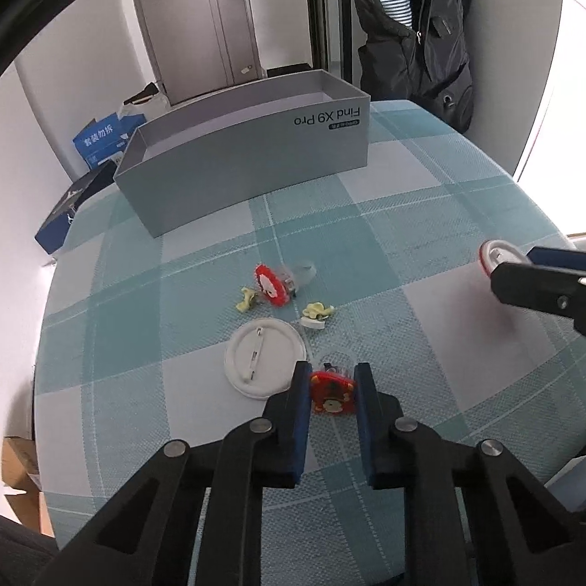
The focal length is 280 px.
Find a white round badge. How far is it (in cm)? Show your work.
Position in the image: (263, 358)
Edges: (240, 393), (284, 321)
Apparent span = √((284 − 240)² + (393 − 321)²) = 84 px
Actual span ≈ 4.2 cm
Distance from the camera = focal length × actual span ÷ apparent span = 280 × 4.2 ÷ 84 = 14.0 cm
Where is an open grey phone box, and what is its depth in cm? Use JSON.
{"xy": [249, 175], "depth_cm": 17.6}
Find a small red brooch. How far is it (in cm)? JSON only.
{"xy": [332, 396], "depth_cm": 10.9}
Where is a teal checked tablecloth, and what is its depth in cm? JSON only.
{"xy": [423, 248], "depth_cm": 16.4}
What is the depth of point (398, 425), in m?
0.076
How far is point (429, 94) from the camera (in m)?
0.338
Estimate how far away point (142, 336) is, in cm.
14.2
